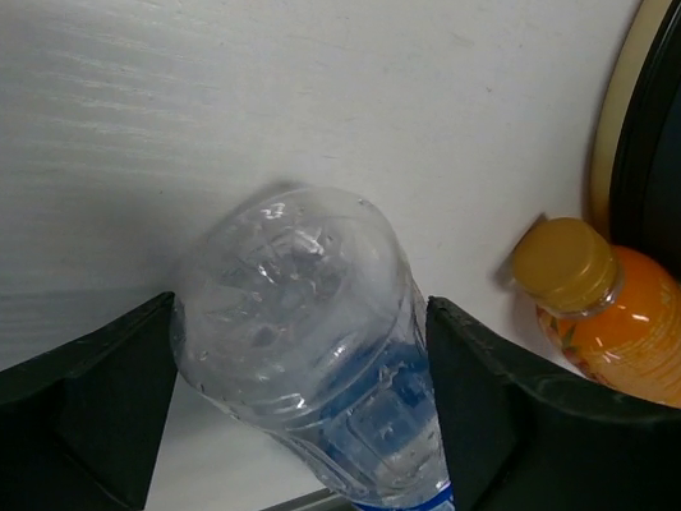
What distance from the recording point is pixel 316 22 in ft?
0.438

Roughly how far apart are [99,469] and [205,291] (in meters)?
0.063

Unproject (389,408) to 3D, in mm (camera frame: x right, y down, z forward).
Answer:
(15, 48, 158)

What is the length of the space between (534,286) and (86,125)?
0.616 feet

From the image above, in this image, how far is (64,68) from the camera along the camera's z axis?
106 mm

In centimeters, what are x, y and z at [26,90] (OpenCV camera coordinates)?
(-6.7, -3.5, 10.3)

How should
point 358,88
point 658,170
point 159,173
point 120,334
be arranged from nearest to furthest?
point 120,334, point 159,173, point 358,88, point 658,170

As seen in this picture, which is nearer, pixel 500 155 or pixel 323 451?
pixel 323 451

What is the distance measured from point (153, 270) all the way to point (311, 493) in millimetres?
153

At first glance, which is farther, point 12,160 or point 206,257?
point 206,257

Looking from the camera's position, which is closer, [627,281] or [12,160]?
[12,160]

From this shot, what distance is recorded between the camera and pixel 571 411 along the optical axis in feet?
0.213

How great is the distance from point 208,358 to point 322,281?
41mm

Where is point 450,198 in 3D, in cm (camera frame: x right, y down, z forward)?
(4.3, -2.2, 19.7)

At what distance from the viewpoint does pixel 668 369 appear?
0.769 feet

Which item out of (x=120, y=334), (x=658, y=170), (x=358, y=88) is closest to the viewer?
(x=120, y=334)

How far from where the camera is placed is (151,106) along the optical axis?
0.392 feet

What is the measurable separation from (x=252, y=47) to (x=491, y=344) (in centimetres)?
9.2

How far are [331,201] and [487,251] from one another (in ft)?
0.318

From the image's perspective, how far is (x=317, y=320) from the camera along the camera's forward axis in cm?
15.3

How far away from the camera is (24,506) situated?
70 millimetres

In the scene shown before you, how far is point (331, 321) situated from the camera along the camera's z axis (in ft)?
0.505

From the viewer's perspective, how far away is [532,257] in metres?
0.228
